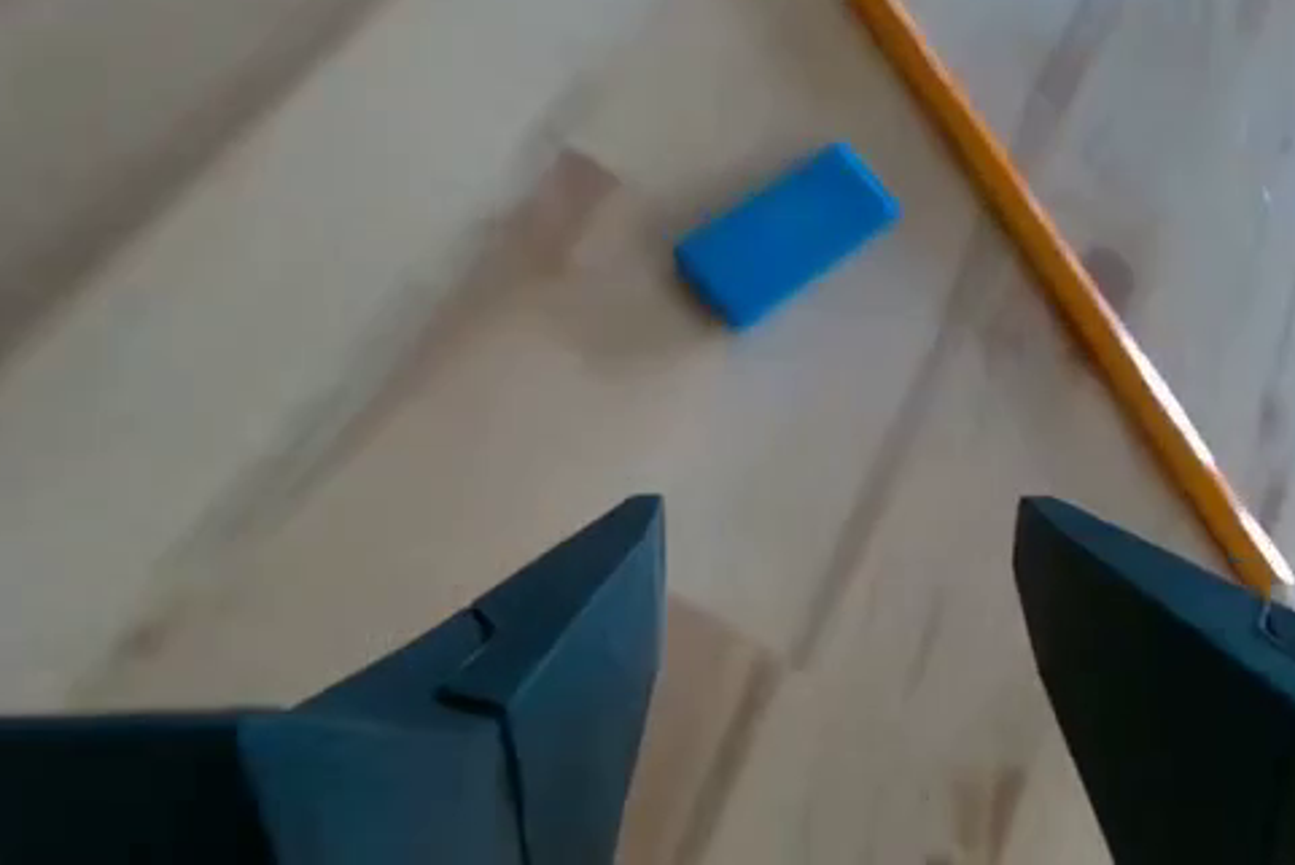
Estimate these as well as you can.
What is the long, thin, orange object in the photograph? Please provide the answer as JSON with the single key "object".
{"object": "pencil"}
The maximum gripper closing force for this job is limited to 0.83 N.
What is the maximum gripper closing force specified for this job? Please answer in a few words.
0.83 N
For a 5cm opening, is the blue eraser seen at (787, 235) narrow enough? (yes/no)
Yes
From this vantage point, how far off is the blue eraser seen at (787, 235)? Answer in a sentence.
As far as I can tell, the blue eraser seen at (787, 235) is 16.6cm from the camera.
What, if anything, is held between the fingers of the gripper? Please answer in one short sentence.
The gripper is not holding anything between its fingers.
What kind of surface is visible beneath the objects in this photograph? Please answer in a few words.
A light wooden surface.
